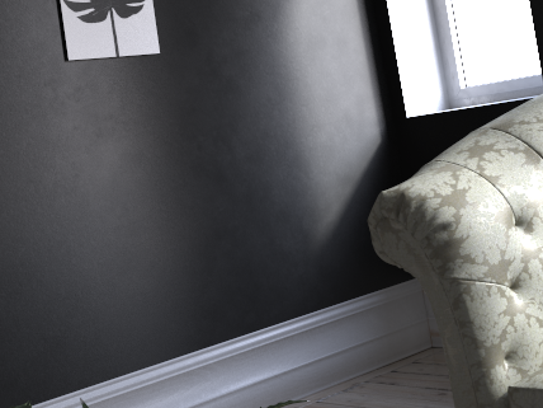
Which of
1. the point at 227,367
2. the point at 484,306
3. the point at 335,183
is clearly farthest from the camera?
the point at 335,183

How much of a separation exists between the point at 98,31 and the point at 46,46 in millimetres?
220

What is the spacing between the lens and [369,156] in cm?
519

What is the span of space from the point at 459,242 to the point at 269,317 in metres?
2.01

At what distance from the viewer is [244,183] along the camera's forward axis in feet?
15.6

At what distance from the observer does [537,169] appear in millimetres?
3106

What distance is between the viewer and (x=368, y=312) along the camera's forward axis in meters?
5.11

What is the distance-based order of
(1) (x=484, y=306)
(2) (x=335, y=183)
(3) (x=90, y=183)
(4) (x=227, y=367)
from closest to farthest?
(1) (x=484, y=306) < (3) (x=90, y=183) < (4) (x=227, y=367) < (2) (x=335, y=183)

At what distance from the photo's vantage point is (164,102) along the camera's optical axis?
4.53 metres

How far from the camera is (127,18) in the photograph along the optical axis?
14.5 feet

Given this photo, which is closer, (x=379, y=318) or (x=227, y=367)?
(x=227, y=367)

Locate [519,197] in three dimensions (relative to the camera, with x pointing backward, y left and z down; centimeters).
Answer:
(-303, -67, -2)

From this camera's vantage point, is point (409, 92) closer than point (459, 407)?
No

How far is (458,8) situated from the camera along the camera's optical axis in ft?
17.4

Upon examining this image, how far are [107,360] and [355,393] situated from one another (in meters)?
1.07

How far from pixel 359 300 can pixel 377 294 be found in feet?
0.36

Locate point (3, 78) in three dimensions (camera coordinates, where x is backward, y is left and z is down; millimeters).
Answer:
(-4131, 963, -456)

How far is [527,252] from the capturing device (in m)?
2.98

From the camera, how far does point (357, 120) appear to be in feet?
16.9

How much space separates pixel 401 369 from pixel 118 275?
4.56ft

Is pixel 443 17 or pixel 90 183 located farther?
pixel 443 17

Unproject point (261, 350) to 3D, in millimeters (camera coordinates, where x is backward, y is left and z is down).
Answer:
(-4743, 35, 600)

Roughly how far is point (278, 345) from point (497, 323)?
202 centimetres
